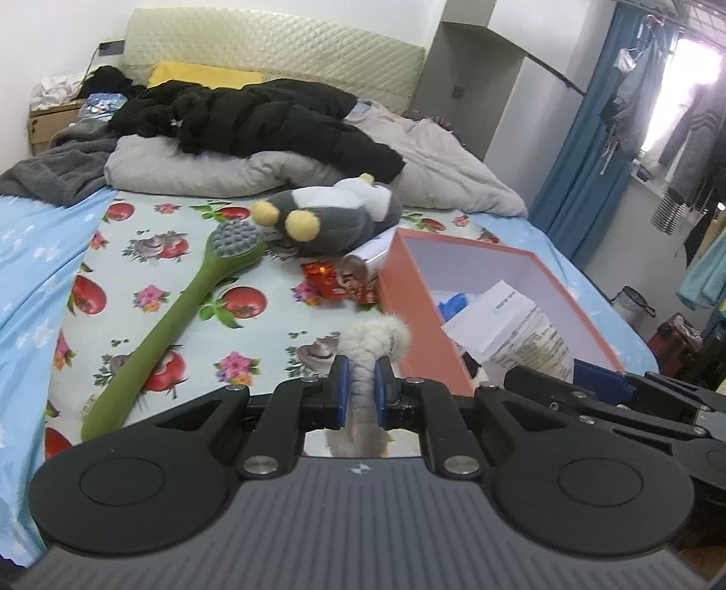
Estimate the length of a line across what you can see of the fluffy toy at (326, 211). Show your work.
True size ≈ 13.1 cm
Endpoints: (321, 186), (336, 255)
Apparent size = √((336 - 321)² + (255 - 186)²) = 71 px
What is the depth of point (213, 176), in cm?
68.5
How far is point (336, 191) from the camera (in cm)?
61.2
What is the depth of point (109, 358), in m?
0.336
